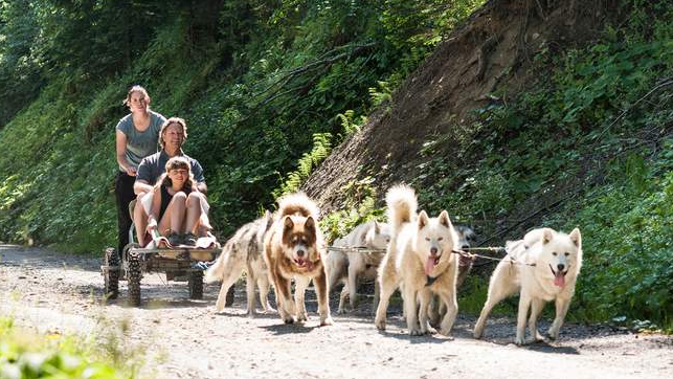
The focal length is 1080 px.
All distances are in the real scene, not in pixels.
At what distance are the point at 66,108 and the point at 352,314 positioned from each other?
30.6m

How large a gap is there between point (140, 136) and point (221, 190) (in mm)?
8107

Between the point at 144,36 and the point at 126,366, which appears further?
the point at 144,36

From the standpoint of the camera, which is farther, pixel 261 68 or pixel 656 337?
pixel 261 68

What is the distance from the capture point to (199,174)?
14.5 metres

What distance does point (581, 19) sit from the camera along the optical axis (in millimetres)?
18123

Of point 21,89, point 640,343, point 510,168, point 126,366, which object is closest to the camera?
point 126,366

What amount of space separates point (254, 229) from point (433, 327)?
2599mm

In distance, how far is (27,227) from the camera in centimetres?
3198

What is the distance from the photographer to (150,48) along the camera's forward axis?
37.5m

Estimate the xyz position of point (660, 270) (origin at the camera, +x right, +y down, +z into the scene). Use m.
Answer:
(3.43, 0.86, 11.33)

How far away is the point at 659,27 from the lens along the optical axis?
55.2 feet

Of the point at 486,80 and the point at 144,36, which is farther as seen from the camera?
the point at 144,36

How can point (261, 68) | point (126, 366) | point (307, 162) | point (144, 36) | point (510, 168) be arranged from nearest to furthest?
1. point (126, 366)
2. point (510, 168)
3. point (307, 162)
4. point (261, 68)
5. point (144, 36)

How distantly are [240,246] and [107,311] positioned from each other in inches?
92.5

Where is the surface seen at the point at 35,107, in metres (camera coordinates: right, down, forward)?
(-12.97, -3.54, 46.57)

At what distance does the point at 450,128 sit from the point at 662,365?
9923 millimetres

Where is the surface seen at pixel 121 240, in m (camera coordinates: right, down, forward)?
(-3.05, 0.72, 15.40)

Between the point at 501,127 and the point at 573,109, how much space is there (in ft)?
4.16

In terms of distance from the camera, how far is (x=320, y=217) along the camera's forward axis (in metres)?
19.1

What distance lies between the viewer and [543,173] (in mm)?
16049

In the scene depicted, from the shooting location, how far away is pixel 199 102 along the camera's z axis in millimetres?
31386

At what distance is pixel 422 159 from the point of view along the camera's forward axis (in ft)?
60.3
